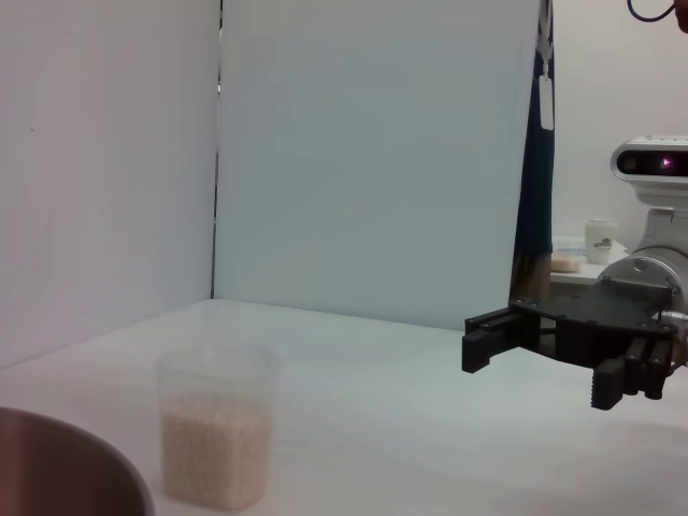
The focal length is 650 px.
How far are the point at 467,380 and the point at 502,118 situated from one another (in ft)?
1.061

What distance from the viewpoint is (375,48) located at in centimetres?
79.8

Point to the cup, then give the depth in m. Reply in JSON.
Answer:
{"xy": [215, 425], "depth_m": 0.354}

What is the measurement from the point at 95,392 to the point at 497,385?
34.9 centimetres

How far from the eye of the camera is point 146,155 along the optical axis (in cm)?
73.4

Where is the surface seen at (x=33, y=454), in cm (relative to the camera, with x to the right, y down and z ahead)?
(-13.7, 8.8, 30.0)

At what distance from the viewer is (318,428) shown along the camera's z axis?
0.482 metres

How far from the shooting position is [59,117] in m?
0.605

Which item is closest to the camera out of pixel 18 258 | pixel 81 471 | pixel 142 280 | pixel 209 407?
pixel 81 471

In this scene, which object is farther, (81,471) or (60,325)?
(60,325)

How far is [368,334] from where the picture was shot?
756 mm

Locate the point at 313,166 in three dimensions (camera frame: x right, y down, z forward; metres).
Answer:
(-0.030, -0.122, 0.841)

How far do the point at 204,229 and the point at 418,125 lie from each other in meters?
0.309

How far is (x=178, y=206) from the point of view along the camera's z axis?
2.637 feet

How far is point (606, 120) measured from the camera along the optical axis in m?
2.286

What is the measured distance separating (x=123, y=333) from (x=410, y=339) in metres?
0.316

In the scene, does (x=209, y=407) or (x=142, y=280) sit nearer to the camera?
(x=209, y=407)

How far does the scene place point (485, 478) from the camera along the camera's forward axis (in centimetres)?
41.7
